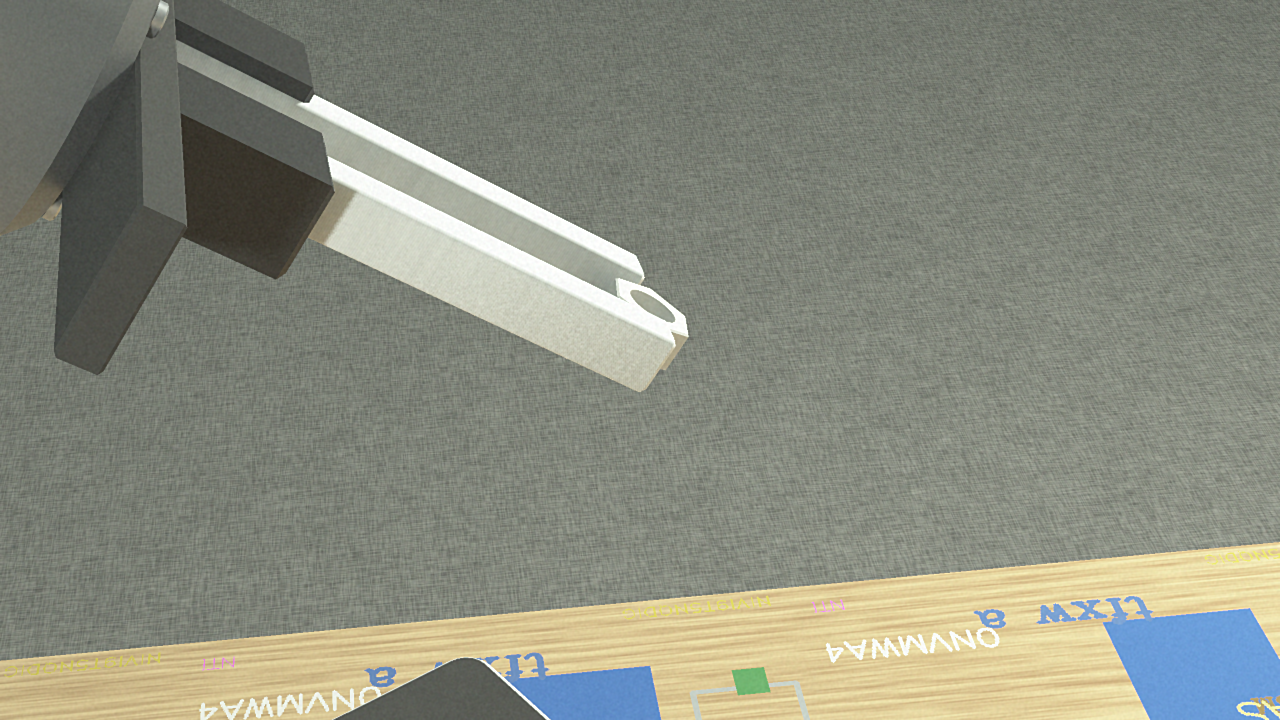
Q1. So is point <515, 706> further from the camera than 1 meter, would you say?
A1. No.

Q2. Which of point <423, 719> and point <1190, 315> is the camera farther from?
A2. Point <1190, 315>.

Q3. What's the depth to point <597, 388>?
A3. 2.08 meters.

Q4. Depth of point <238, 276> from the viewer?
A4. 2.27 meters.

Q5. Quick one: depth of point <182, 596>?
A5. 1.82 meters.

